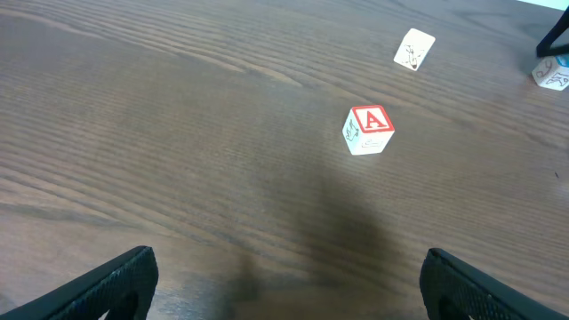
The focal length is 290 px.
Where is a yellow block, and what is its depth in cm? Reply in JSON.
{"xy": [415, 49], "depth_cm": 32.2}
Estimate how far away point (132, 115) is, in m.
0.250
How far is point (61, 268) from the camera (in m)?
0.177
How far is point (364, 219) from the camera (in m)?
0.220
